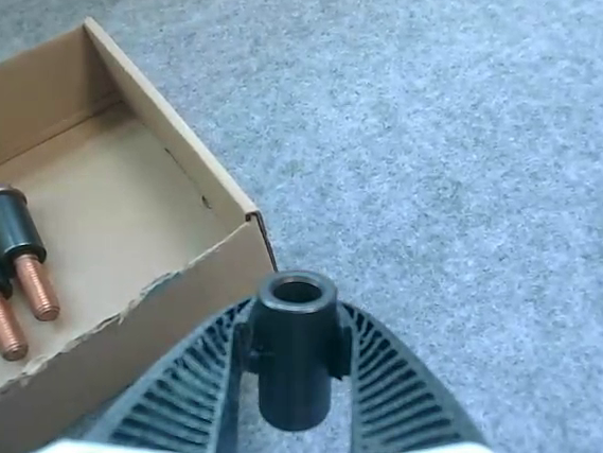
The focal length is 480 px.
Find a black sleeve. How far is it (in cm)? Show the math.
Location: (294, 363)
Edge pixels: (298, 271), (298, 431)
Size in the image = 431 − 271 = 160 px
Real size ≈ 4.1 cm
Depth = focal length × real size ÷ size in the image = 480 × 4.1 ÷ 160 = 12.3 cm
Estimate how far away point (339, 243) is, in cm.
21.1
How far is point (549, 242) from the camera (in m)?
0.204
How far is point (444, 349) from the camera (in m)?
0.182
